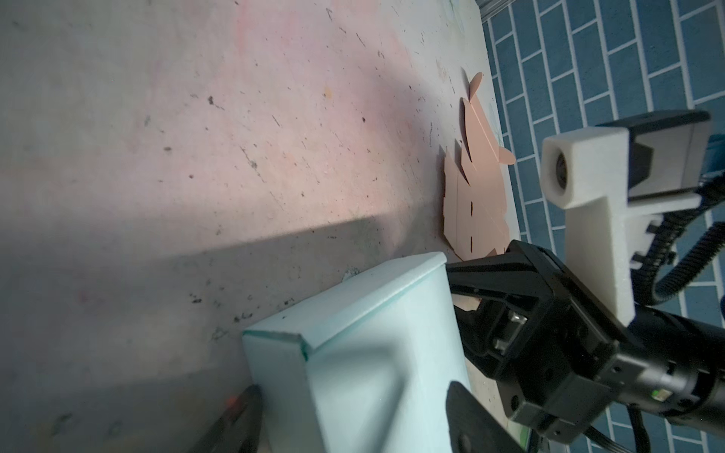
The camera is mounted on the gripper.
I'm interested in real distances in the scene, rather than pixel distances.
**Question:** how far apart point 577,221 and point 443,315
Roughly is fine. Answer in a sentence.
**Answer:** As the crow flies, point 577,221 to point 443,315 is 9 cm.

**Question:** I wonder if point 455,211 is further away from the camera than point 266,232.
**Answer:** yes

**Question:** Which is further off, point 443,315 or point 160,34? Answer in a sentence.
**Answer:** Measured from the camera, the farther of point 443,315 and point 160,34 is point 443,315.

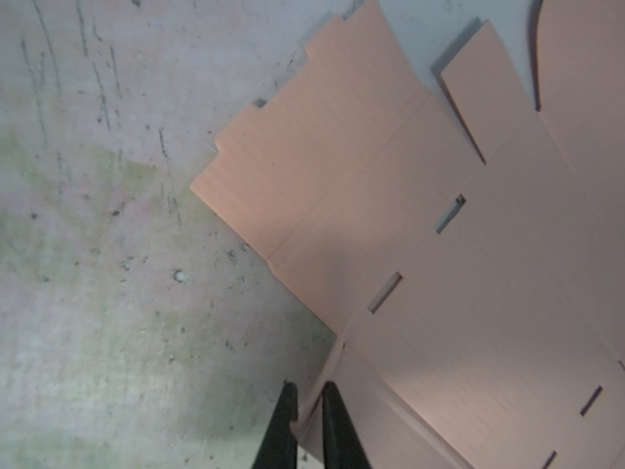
**Question:** how far apart point 71,401 and point 443,381
Roughly is fine. Answer in a sentence.
**Answer:** As the crow flies, point 71,401 to point 443,381 is 15 cm.

**Question:** I wonder if point 546,254 is further away from the camera than point 71,401.
**Answer:** yes

**Question:** Which is further off, point 300,382 or point 543,199? Answer in a sentence.
**Answer:** Measured from the camera, the farther of point 300,382 and point 543,199 is point 543,199.

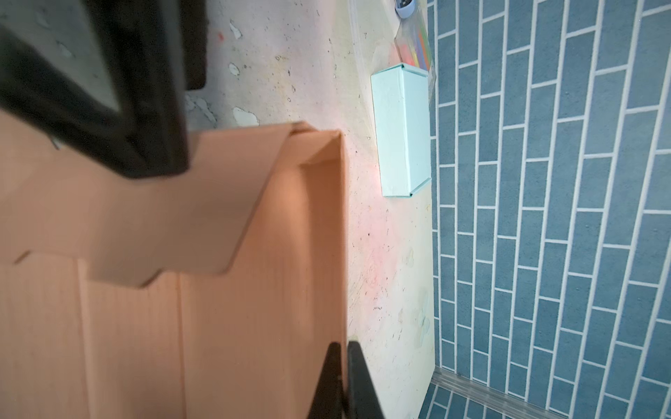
**Question:** how far apart point 570,220 and point 314,66
Roughly is fine. Answer in a sentence.
**Answer:** As the crow flies, point 570,220 to point 314,66 is 55 cm.

**Question:** I wonder if point 570,220 is further away from the camera than point 314,66.
**Answer:** yes

**Question:** Which is further off, point 573,65 or point 458,377? Answer in a sentence.
**Answer:** Measured from the camera, the farther of point 573,65 and point 458,377 is point 458,377.

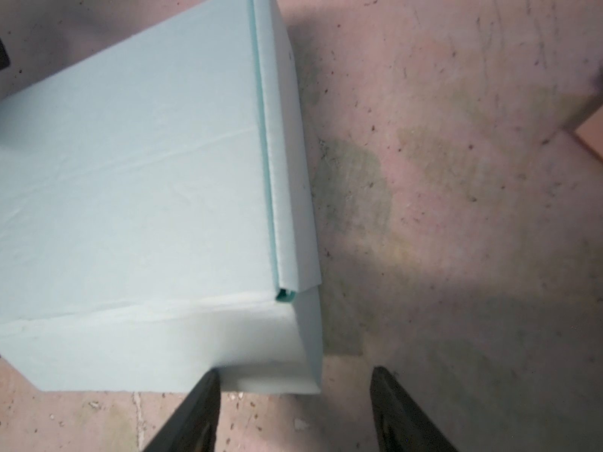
**Question:** how far apart point 422,118 and point 507,272
Roughly is fine. Answer in a sentence.
**Answer:** As the crow flies, point 422,118 to point 507,272 is 6 cm.

